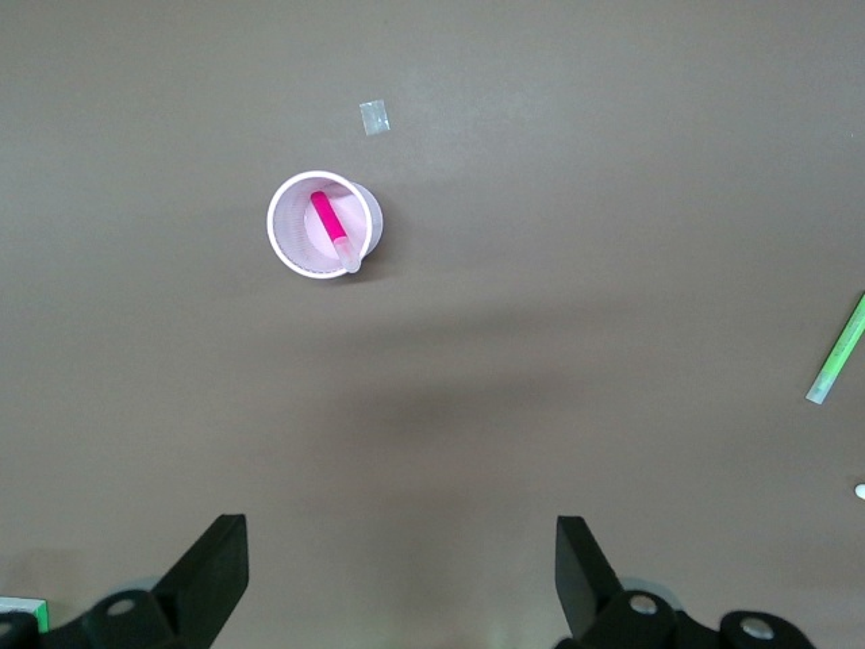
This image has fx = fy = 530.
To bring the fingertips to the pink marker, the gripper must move 9.9 centimeters left, 15.0 centimeters up and 34.8 centimeters forward.
